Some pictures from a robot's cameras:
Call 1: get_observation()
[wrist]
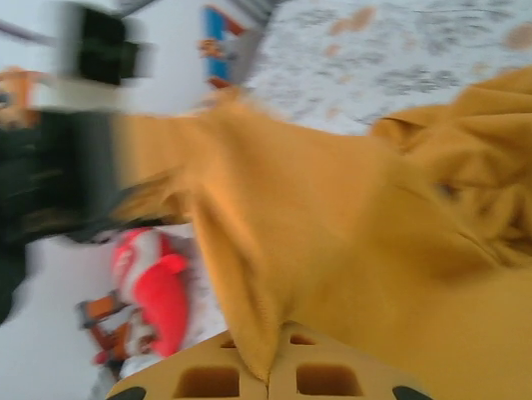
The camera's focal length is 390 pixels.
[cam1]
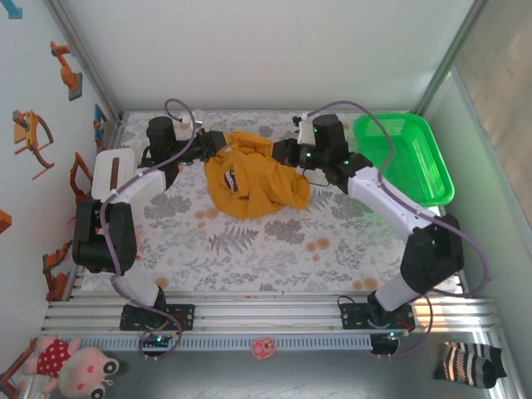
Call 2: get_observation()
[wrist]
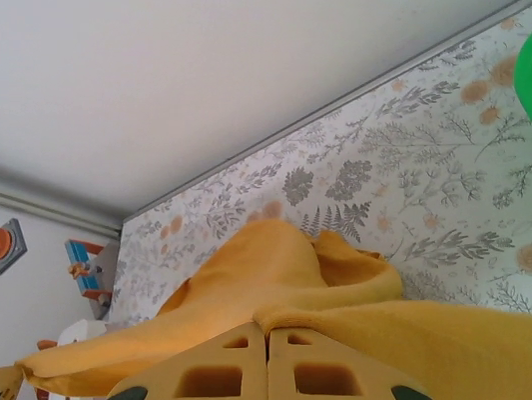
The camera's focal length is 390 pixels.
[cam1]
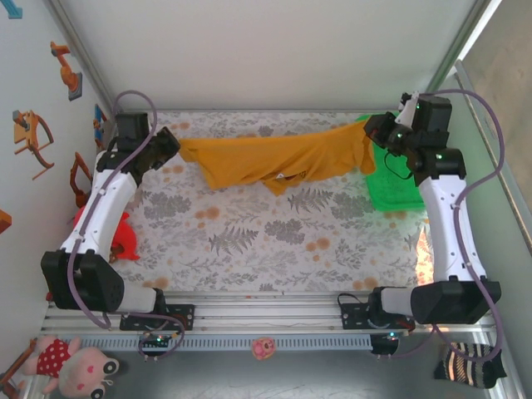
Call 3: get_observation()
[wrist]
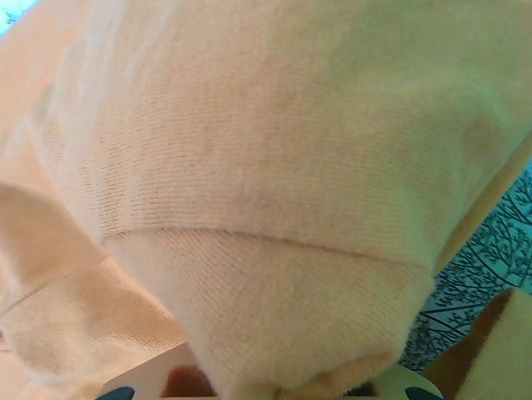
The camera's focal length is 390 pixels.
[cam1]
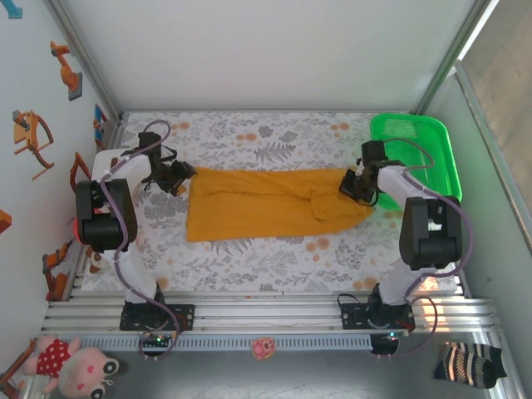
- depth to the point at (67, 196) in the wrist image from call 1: 20.9 centimeters.
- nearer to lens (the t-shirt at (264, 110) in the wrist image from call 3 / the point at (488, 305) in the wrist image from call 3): The t-shirt at (264, 110) in the wrist image from call 3.
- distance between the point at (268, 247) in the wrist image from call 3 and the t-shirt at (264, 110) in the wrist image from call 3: 2.3 centimeters.
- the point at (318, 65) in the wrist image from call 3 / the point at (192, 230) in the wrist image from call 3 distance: 3.5 centimeters.
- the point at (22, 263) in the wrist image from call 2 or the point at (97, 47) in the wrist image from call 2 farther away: The point at (22, 263) in the wrist image from call 2.
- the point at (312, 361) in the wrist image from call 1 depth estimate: 7.2 centimeters.
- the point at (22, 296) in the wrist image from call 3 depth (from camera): 12.8 centimeters.
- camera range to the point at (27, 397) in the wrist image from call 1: 66.0 centimeters.
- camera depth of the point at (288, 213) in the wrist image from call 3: 6.2 centimeters.
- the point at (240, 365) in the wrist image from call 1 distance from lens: 7.2 centimeters.
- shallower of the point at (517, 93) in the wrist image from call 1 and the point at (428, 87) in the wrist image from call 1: The point at (517, 93) in the wrist image from call 1.
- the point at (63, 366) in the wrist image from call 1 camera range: 68.7 centimeters.
